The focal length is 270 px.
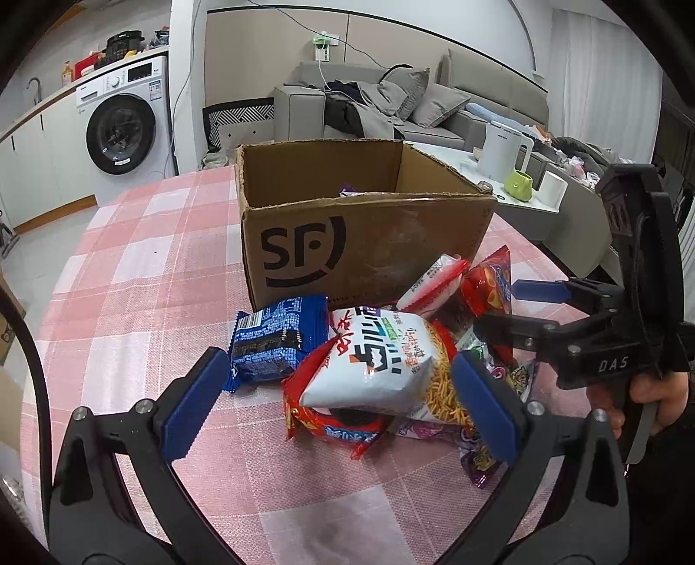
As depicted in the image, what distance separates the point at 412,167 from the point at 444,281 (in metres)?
0.183

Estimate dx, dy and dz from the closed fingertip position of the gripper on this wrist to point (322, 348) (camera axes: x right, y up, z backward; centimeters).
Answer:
(-0.9, -0.4, -0.2)

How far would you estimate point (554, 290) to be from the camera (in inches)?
7.25

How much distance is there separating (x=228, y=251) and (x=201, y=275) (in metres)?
0.046

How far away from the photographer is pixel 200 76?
1.255 metres

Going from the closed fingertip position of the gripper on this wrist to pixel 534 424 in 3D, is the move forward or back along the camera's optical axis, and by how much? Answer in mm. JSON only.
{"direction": "back", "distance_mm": 78}

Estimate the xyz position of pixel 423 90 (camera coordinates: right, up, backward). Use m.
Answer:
(0.578, 1.273, -1.483)

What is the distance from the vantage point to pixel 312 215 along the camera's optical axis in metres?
0.156

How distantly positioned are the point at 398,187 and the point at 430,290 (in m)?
0.198

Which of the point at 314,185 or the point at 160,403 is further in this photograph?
the point at 314,185

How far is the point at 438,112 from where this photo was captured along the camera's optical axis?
1576 millimetres

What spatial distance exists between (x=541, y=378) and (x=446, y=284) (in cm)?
16.0

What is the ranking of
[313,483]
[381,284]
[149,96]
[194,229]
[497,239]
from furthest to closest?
[149,96] → [497,239] → [194,229] → [381,284] → [313,483]

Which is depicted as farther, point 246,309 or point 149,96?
point 149,96

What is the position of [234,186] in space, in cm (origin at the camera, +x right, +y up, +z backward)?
(-18.2, 14.9, -41.9)

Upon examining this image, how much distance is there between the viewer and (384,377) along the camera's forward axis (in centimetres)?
11.9

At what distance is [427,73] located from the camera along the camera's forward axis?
138.5 cm

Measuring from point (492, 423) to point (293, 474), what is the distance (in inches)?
5.10

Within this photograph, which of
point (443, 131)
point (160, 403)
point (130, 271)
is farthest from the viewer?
point (443, 131)

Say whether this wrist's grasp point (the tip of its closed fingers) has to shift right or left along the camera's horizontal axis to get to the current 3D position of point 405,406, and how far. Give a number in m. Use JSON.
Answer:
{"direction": "right", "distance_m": 0.034}

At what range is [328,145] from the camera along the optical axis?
278 mm

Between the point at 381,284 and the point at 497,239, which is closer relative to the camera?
the point at 381,284

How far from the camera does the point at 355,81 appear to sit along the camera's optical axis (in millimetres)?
1468

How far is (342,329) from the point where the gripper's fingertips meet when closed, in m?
0.016

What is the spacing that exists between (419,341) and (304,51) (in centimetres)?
221.8

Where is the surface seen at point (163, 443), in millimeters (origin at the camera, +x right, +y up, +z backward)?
(-50, -48, -51)

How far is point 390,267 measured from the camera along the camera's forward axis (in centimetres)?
20.8
